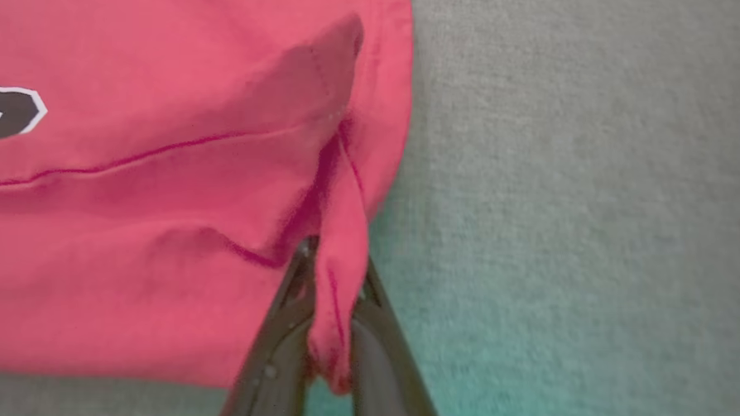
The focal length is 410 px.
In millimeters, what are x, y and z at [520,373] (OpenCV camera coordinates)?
(39, 43, 110)

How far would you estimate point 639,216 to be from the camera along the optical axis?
133mm

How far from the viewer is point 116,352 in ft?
0.319

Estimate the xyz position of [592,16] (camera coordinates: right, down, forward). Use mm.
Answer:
(93, -81, 182)

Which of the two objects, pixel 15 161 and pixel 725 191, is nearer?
pixel 15 161

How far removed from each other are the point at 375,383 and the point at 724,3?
0.796 feet

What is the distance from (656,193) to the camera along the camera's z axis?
0.138 metres

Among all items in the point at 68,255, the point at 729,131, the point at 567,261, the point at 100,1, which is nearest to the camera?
the point at 68,255

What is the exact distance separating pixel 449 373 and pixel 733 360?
3.04 inches

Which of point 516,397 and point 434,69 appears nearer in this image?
point 516,397

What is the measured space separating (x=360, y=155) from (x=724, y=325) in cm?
11.2

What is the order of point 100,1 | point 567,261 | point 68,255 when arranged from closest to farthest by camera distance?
point 68,255 → point 567,261 → point 100,1

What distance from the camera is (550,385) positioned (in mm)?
109

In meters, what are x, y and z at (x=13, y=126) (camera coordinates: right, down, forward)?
(-0.128, -0.030, 0.132)

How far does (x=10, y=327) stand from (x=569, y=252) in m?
0.158

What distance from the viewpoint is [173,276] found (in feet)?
0.339

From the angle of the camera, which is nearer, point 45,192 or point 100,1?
point 45,192

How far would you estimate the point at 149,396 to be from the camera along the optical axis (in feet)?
0.331

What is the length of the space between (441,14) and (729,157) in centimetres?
11.6

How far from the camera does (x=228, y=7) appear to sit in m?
0.172

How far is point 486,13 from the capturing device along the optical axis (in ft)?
0.586

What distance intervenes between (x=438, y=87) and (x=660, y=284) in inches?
3.67

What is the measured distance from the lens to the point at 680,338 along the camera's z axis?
0.117 m
